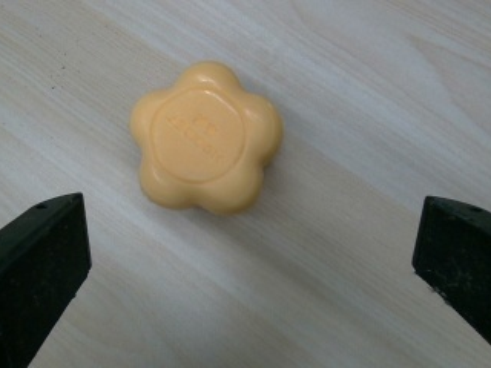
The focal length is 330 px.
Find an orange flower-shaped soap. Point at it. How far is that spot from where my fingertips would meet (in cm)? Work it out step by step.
Where the fingertips would meet: at (246, 203), depth ≈ 11.2 cm
Orange flower-shaped soap: at (206, 126), depth ≈ 13.2 cm
Forward = object depth - fingertip depth = 13.2 - 11.2 = 2.0 cm
Right of the fingertips ≈ -1.4 cm
Down from the fingertips ≈ -2.9 cm
Straight-line distance = √(forward² + right² + down²) = √(2.0² + (-1.4)² + (-2.9)²) = 3.8 cm
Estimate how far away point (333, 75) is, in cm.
16.1
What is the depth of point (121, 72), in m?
0.176
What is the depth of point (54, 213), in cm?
7.7
